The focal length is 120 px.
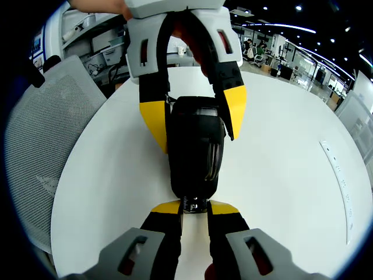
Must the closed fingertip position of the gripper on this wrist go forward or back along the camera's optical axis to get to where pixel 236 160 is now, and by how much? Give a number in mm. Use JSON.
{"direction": "forward", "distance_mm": 35}

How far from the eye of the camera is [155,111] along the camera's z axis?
9.2 cm

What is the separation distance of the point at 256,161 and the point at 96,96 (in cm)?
41.6

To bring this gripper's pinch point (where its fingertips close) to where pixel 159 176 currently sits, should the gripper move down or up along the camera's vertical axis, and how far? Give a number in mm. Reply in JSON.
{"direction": "up", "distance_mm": 21}

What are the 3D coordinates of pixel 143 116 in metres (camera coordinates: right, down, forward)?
(-0.039, -0.021, 0.094)

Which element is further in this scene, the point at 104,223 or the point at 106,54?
the point at 106,54

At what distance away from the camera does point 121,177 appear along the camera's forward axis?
0.461ft

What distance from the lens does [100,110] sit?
25.2cm

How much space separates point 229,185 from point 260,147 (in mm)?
85

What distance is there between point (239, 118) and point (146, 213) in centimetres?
13.5

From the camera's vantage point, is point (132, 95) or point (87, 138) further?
point (132, 95)

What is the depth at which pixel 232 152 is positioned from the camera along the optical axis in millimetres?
169

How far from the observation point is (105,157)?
159 millimetres

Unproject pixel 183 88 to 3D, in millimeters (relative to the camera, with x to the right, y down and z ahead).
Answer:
(-21, -143, 304)

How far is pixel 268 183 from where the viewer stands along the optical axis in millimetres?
135

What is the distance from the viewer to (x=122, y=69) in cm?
82.3

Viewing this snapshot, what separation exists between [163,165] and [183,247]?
10.3 cm

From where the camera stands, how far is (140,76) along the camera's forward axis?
0.083 metres

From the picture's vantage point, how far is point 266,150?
170 millimetres

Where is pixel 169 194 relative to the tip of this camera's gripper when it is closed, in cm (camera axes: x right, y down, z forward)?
(-2.9, -0.4, 0.4)

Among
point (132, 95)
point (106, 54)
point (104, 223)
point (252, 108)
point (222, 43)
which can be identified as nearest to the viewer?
point (222, 43)

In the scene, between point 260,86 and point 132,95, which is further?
point 260,86

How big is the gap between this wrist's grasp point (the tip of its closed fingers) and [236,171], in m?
0.064

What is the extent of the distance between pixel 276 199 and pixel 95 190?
240 mm

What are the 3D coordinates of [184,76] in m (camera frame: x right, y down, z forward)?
(-0.023, -0.219, 0.370)

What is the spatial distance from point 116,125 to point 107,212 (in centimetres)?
16.1

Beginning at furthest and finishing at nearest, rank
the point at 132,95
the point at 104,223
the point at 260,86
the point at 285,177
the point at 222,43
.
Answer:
the point at 260,86
the point at 132,95
the point at 285,177
the point at 104,223
the point at 222,43
